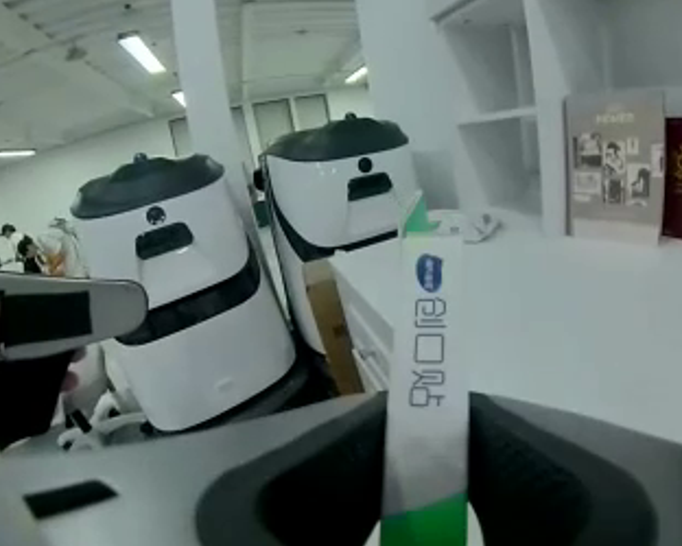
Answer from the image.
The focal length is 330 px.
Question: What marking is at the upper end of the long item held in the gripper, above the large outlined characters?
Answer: There is a small blue logo with white lettering on it.

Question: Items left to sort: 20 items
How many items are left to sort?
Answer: There are 20 items left to sort.

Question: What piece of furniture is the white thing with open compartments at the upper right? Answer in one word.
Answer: Shelf

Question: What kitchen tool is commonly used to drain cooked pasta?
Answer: A colander

Question: Is the spot at pixel (486, 433) farther from the camera than the spot at pixel (556, 116)?
Answer: No

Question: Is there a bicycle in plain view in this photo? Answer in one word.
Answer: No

Question: Depth estimate for the box at pixel (425, 394), please. Answer in cm. A rough figure will do. Tell me briefly.
Answer: Maybe 10 centimeters.

Question: Along the viewing direction, how far away is the spot at pixel (193, 302) (cm)? A rough figure will do. Tell me briefly.
Answer: The depth is 106 centimeters.

